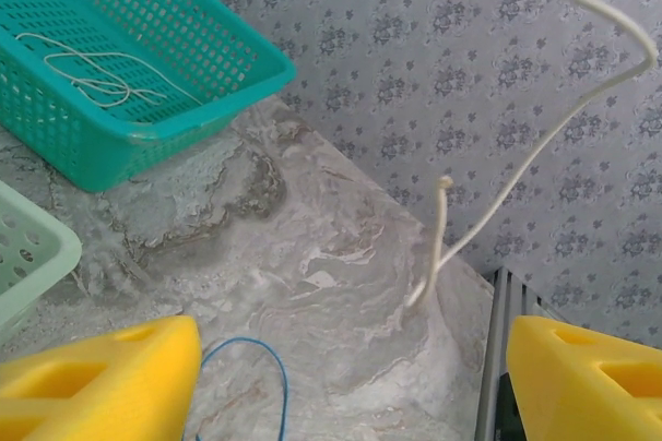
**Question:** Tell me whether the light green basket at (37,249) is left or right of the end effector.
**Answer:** left

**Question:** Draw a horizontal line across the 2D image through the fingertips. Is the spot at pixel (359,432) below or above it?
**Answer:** below

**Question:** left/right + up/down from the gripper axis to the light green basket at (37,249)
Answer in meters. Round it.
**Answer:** left by 0.17; down by 0.06

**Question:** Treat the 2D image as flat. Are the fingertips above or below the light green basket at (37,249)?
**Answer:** below

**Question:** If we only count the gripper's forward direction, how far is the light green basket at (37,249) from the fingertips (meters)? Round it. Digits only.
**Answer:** 0.12

